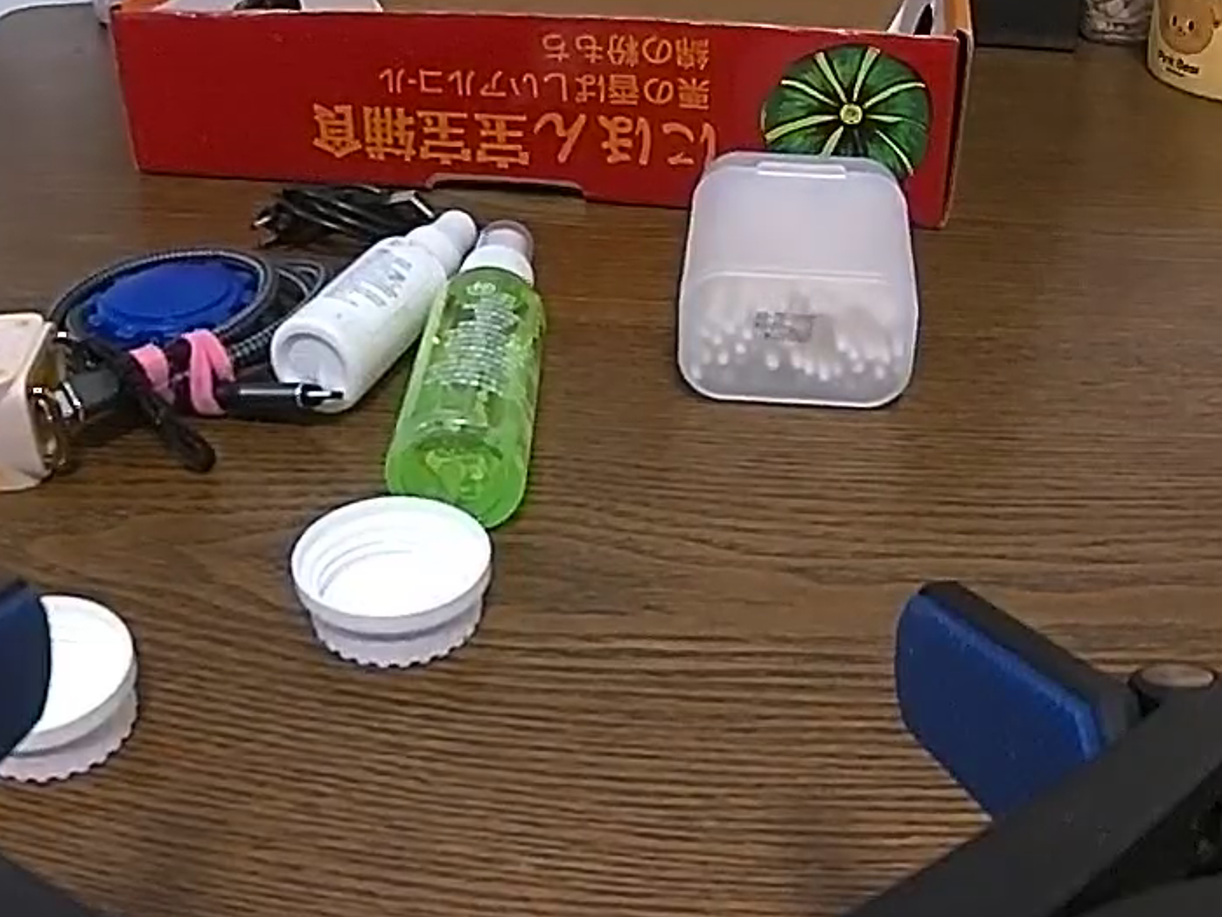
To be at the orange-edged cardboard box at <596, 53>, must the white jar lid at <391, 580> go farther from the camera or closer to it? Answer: farther
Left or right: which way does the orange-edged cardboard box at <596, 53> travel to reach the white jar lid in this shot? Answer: left
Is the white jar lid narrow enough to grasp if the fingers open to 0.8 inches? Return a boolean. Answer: false
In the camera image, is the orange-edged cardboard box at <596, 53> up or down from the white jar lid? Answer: up
